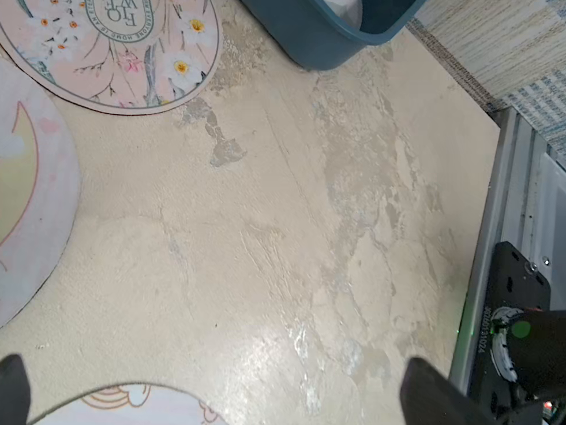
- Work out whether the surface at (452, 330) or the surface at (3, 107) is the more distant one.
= surface at (452, 330)
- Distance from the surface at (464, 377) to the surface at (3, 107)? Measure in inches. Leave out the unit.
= 15
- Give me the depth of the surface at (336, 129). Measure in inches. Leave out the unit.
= 14
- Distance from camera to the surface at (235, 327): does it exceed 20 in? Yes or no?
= no
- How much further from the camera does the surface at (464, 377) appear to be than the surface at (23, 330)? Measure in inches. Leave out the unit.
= 6
